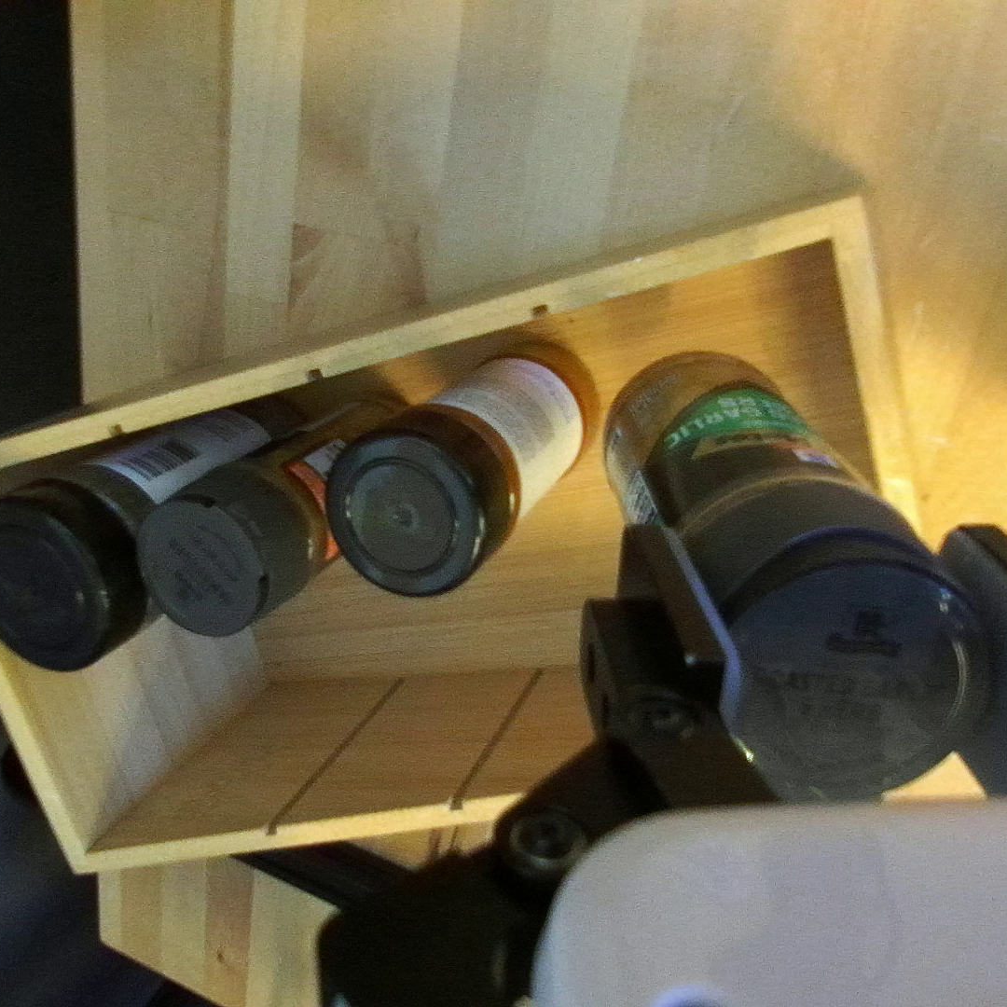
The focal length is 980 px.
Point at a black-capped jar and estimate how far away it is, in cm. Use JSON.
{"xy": [440, 480], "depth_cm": 23.1}
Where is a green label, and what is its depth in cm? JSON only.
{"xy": [738, 410], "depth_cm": 19.8}
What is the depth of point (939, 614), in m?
0.136
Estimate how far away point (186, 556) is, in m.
0.267
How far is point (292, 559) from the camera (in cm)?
26.7
